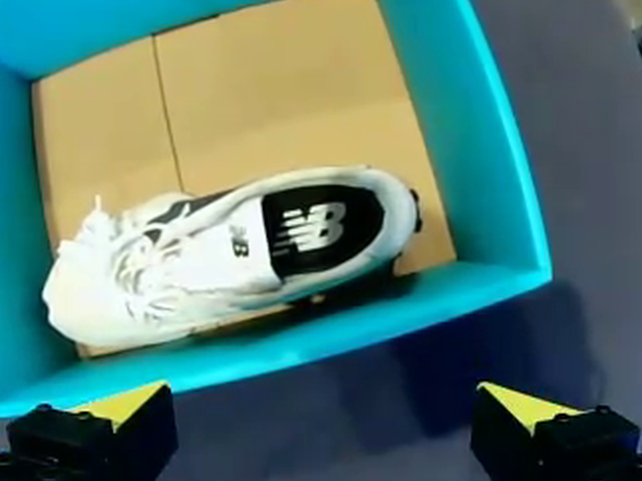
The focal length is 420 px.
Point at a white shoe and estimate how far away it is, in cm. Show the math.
Pixel: (241, 259)
Edge pixels: (221, 193), (242, 320)
Size in the image = √((242 − 221)² + (320 − 193)²) = 129 px
True size ≈ 7.8 cm
Distance from the camera = focal length × true size / size in the image = 420 × 7.8 / 129 = 25.4 cm
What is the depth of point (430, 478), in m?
0.347
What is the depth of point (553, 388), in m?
0.353
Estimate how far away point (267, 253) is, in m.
0.229
